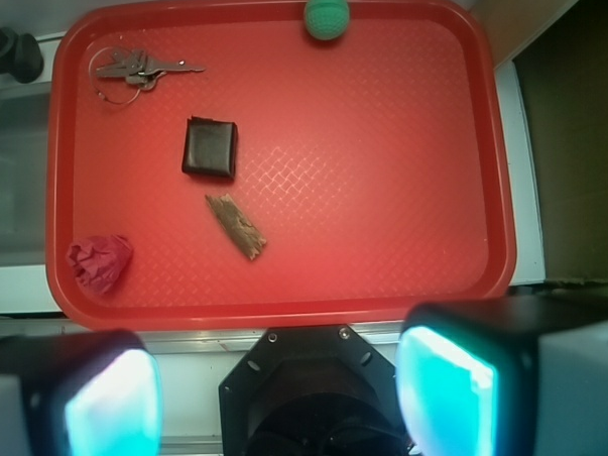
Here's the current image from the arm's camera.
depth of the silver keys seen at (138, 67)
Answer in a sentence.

From the viewpoint of this photo, the silver keys seen at (138, 67) are 0.29 m away.

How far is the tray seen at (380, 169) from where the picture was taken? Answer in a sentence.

The distance from the camera to the tray seen at (380, 169) is 0.31 m.

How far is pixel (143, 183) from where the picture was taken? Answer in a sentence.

Pixel (143, 183) lies at roughly 0.29 m from the camera.

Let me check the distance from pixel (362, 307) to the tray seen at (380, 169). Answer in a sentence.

The segment joining pixel (362, 307) and the tray seen at (380, 169) has a length of 0.12 m.

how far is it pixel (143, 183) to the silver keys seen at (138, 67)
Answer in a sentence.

Pixel (143, 183) and the silver keys seen at (138, 67) sit about 0.11 m from each other.

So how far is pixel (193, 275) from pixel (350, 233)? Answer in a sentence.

The straight-line distance between pixel (193, 275) and pixel (350, 233) is 0.14 m.

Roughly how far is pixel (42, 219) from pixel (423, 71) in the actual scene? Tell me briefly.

Straight-line distance, pixel (42, 219) to pixel (423, 71): 0.39 m.

